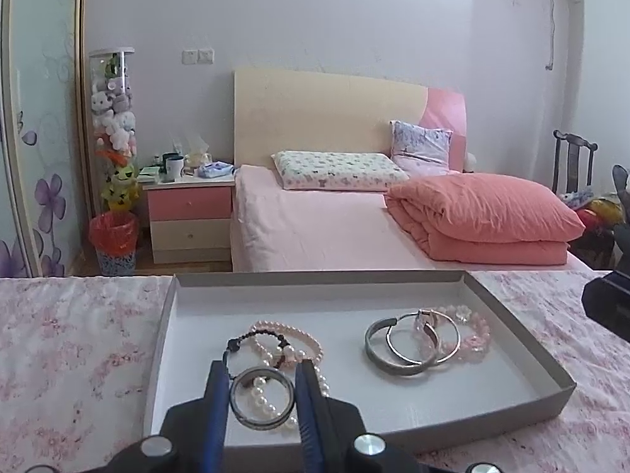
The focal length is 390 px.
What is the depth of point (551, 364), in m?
0.261
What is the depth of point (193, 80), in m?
1.944
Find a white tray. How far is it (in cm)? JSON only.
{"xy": [458, 403], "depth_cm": 26.9}
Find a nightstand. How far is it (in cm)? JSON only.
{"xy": [192, 209], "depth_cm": 193.2}
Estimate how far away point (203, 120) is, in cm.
205.8
